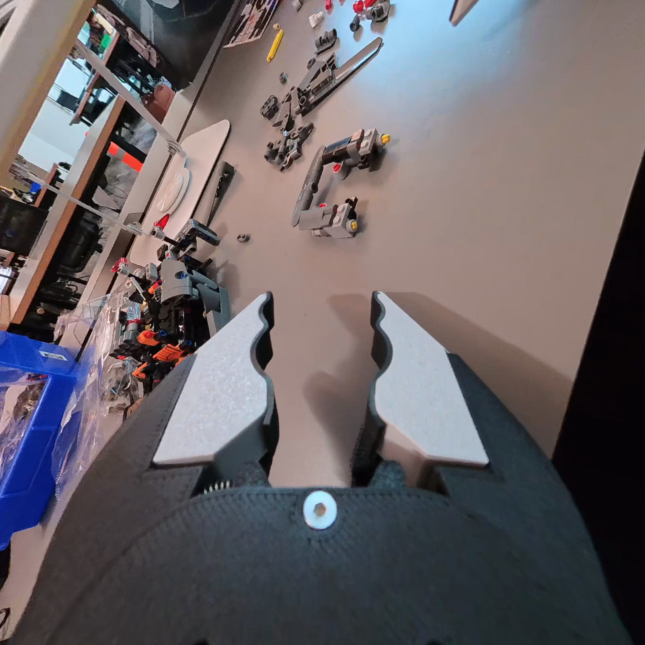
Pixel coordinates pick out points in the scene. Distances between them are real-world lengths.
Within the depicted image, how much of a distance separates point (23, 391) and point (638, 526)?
608 mm

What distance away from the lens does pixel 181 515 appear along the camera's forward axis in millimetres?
49

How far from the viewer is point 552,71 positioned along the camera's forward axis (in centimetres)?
13.6

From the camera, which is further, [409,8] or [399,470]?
[409,8]

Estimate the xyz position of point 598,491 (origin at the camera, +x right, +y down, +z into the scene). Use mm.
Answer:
(90, 55, 88)

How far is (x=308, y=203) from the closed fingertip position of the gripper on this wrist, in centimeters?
8.8

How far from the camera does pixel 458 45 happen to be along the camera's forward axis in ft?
0.58

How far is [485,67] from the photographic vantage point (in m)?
0.16

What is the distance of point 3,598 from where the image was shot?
1.142 feet

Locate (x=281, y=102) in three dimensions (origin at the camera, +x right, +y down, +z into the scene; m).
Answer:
(-0.044, -0.234, 0.288)

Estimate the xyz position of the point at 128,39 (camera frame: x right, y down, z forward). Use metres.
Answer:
(-0.364, -0.531, 0.507)

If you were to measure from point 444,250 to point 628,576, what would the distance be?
0.430 feet

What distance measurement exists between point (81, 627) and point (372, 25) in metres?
0.37

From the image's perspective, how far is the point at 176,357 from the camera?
0.22 m

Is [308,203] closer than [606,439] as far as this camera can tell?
No

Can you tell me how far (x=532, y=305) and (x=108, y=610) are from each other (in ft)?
0.48

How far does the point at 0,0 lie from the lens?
0.23 meters

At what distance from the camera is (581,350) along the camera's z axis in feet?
0.33

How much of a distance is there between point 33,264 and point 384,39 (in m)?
1.97

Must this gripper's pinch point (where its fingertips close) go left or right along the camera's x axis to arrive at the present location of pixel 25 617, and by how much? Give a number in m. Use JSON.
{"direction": "left", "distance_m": 0.045}

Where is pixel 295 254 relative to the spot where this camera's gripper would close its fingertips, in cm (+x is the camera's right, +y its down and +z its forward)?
(-2.1, -3.8, 5.8)

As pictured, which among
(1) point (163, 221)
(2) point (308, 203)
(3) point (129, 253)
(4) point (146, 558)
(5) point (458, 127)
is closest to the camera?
(4) point (146, 558)

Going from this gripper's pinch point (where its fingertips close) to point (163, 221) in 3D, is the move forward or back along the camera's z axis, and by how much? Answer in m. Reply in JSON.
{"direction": "forward", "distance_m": 0.187}

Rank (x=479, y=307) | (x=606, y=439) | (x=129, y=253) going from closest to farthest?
(x=606, y=439) → (x=479, y=307) → (x=129, y=253)

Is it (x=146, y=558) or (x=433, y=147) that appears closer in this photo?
(x=146, y=558)

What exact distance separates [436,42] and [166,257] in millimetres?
285

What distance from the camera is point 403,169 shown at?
17.3 cm
